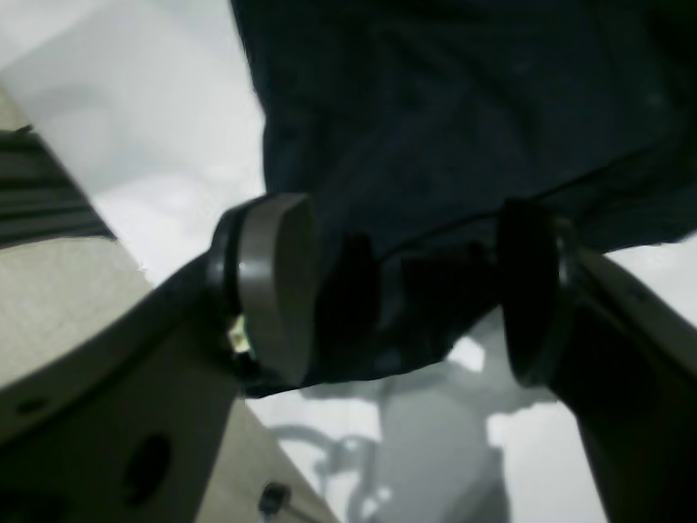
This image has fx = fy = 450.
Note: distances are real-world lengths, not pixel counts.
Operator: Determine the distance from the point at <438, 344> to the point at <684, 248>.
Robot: 143 mm
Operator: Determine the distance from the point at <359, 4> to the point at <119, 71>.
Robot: 136 mm
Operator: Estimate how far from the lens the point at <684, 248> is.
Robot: 217 mm
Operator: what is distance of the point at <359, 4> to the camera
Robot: 204 mm
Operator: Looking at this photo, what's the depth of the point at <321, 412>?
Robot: 284 mm
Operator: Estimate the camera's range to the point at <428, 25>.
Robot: 201 mm
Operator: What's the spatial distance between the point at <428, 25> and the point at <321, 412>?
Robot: 226 mm
